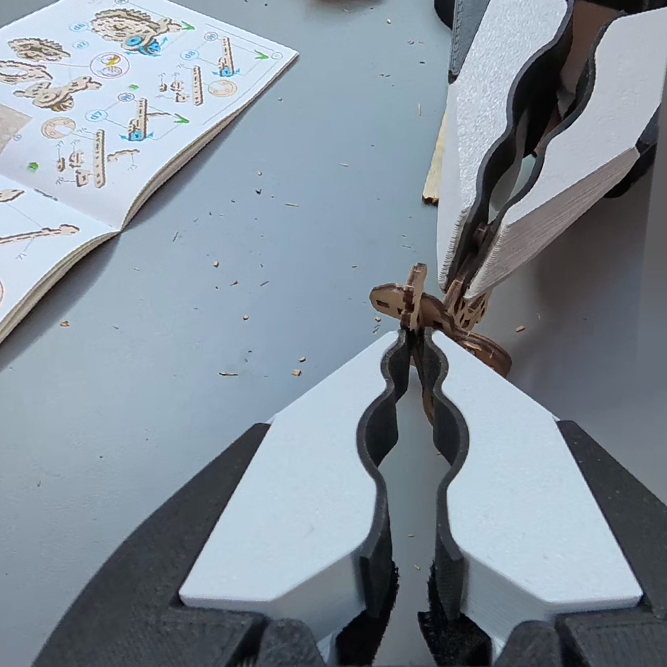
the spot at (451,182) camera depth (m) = 0.148
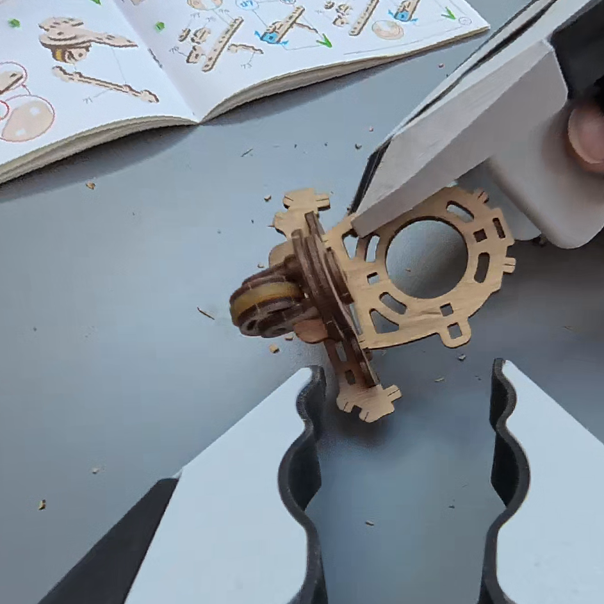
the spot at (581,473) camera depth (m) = 0.080
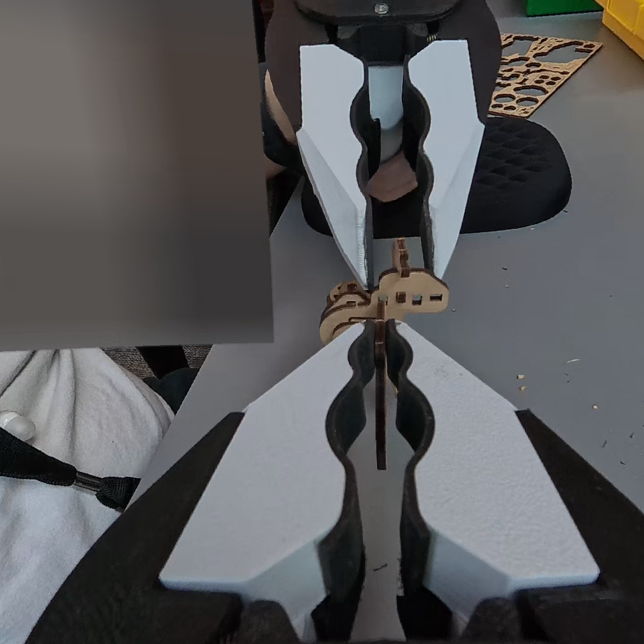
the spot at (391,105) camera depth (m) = 0.221
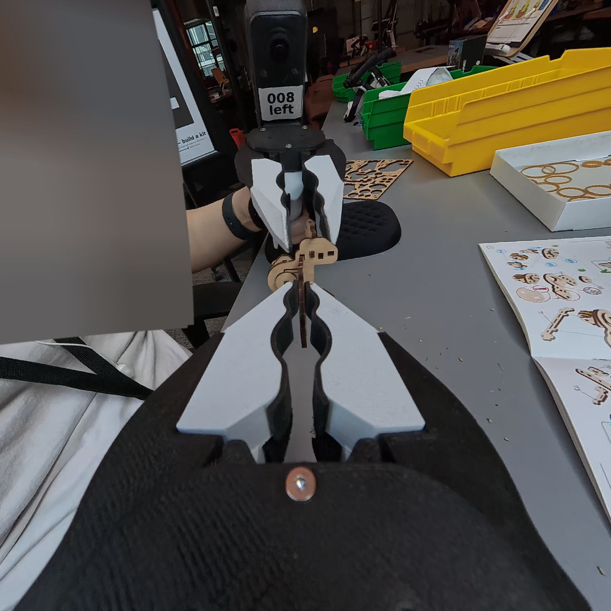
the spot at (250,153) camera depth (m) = 0.224
